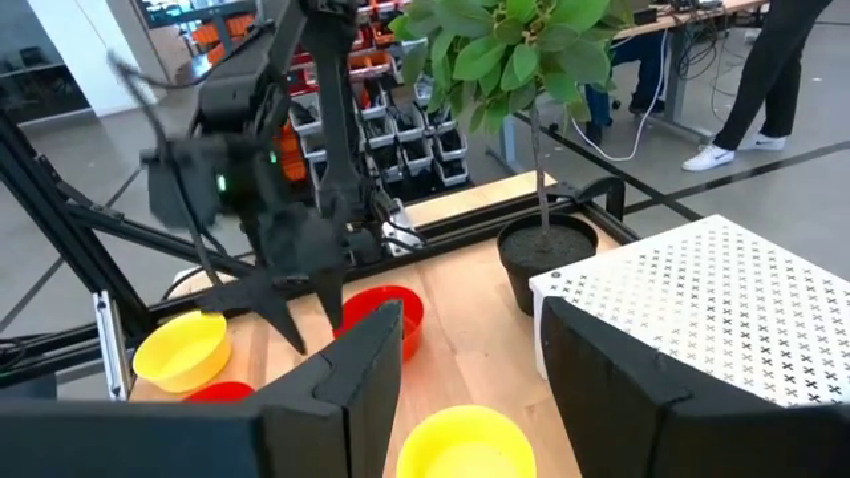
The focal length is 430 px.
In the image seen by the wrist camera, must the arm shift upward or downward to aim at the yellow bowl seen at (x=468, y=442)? down
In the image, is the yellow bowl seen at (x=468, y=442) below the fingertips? yes
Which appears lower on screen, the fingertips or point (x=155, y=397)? point (x=155, y=397)
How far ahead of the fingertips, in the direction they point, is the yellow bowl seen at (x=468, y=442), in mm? roughly 228 mm
